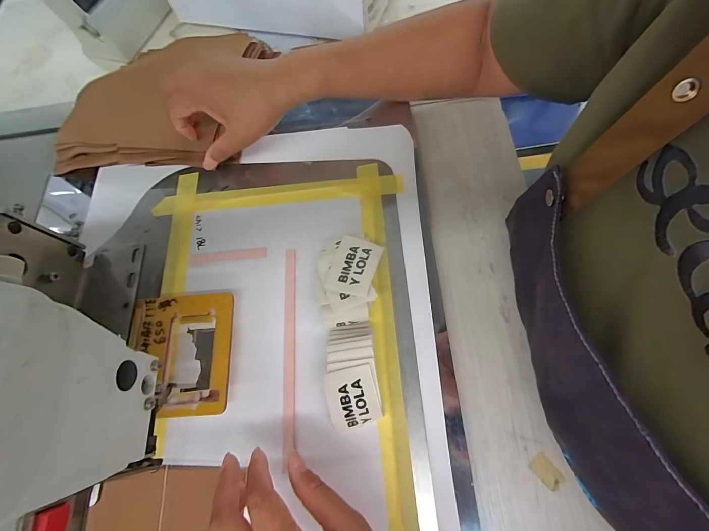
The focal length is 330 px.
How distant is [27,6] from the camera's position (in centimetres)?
56.2

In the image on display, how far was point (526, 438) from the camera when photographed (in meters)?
0.279

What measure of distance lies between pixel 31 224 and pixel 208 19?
0.403 meters

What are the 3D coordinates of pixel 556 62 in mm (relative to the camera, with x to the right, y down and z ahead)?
(166, -166, 267)

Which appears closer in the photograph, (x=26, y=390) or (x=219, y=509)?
(x=26, y=390)

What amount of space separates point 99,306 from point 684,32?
17.93 inches

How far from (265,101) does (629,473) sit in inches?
15.15

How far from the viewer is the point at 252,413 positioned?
0.944 feet

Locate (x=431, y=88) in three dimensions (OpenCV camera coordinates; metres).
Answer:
(0.084, -0.193, 0.355)

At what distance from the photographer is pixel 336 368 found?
0.893ft

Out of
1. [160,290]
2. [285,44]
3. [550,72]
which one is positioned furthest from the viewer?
[285,44]

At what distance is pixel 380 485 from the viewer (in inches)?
10.31

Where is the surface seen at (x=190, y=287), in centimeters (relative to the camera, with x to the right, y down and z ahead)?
(-16.9, 2.3, 33.7)

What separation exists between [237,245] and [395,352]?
0.653ft

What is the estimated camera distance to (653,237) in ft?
0.590

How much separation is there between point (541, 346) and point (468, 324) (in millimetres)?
93

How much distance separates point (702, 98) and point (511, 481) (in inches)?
11.23

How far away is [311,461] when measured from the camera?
0.269 meters

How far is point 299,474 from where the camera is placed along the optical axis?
0.716 feet

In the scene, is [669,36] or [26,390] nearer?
[26,390]

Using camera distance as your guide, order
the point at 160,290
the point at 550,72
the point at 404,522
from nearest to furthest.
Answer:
1. the point at 404,522
2. the point at 550,72
3. the point at 160,290

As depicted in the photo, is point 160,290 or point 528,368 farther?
point 160,290

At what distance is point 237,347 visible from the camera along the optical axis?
1.015ft
